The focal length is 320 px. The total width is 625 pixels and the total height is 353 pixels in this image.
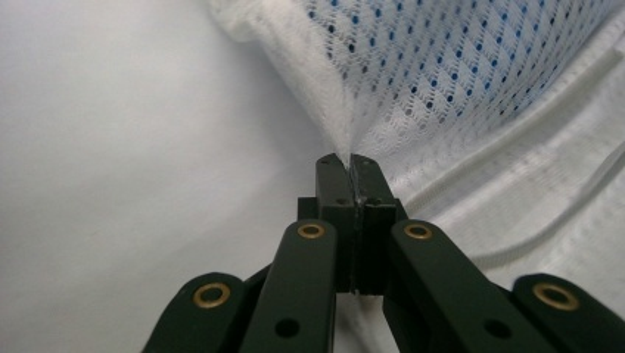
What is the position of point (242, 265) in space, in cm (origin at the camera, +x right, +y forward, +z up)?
(-2.2, 10.1, -2.8)

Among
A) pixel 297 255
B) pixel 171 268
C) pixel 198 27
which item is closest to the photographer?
pixel 297 255

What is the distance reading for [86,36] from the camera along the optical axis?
0.144 metres

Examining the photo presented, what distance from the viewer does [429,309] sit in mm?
56

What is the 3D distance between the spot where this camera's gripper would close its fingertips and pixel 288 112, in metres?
0.040

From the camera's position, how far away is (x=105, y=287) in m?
0.095

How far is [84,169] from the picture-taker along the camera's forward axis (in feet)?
0.370

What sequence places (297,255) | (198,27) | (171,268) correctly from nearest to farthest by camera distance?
1. (297,255)
2. (171,268)
3. (198,27)

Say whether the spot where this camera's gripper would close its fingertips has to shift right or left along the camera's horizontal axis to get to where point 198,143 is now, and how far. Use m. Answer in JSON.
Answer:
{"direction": "left", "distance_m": 0.054}

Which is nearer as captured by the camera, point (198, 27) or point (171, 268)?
point (171, 268)

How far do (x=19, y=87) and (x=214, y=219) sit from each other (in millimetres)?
101

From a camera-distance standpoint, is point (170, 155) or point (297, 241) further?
point (170, 155)

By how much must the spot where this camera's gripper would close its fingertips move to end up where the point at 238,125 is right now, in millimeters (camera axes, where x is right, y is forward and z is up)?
(-40, 14, 27)

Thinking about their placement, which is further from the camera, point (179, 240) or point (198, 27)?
point (198, 27)

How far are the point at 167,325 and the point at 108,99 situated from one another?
0.111 m

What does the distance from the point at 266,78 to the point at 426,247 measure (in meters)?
0.102

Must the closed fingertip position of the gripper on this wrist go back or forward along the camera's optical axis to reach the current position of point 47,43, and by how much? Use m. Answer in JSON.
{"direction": "forward", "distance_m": 0.028}

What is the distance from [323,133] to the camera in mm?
113

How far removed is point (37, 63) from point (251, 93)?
92 mm

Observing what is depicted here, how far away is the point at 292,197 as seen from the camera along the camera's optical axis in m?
0.113

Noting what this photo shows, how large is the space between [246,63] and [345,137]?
6.2 cm

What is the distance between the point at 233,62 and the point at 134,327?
0.109 metres

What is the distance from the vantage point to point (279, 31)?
104 mm

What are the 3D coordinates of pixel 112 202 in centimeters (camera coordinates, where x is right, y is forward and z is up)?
(-6.7, 10.8, -0.9)

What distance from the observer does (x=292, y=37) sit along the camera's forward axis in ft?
0.346

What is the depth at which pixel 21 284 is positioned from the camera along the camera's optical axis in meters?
0.094

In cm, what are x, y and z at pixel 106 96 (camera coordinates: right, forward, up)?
(-8.3, 12.9, 3.3)
